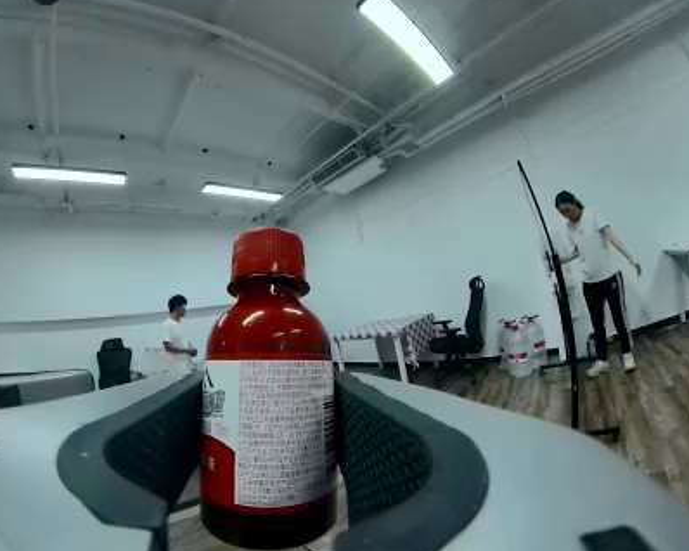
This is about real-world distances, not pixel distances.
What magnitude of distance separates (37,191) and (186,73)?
2935 millimetres

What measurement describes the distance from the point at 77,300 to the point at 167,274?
1.532 meters

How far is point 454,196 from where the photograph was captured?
3743 millimetres

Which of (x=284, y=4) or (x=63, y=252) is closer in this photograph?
(x=284, y=4)

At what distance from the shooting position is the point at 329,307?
532.7 centimetres

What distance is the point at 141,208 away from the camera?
3.358m

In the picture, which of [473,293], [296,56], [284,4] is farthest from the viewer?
[473,293]

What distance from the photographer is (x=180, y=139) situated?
109.31 inches

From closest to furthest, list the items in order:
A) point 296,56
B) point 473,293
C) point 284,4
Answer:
point 284,4, point 296,56, point 473,293

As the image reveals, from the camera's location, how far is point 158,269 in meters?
3.660

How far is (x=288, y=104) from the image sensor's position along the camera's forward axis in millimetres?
2894

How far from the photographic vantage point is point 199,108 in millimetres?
2415

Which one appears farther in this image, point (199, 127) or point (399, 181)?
point (399, 181)

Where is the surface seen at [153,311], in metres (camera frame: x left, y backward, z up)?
(3.024, -3.500, -0.664)

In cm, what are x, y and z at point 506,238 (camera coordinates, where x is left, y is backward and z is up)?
(-216.4, -340.1, 43.8)

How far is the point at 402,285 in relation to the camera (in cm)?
438.2

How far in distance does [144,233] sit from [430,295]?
15.694 feet

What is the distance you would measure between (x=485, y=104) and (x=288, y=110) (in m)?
2.448

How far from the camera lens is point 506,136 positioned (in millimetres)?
3181

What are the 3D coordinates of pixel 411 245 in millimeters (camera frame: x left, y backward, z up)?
(-1062, -4246, 465)

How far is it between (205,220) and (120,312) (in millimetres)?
2328

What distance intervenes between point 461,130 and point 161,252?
516.1cm

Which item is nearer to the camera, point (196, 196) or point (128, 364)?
point (128, 364)
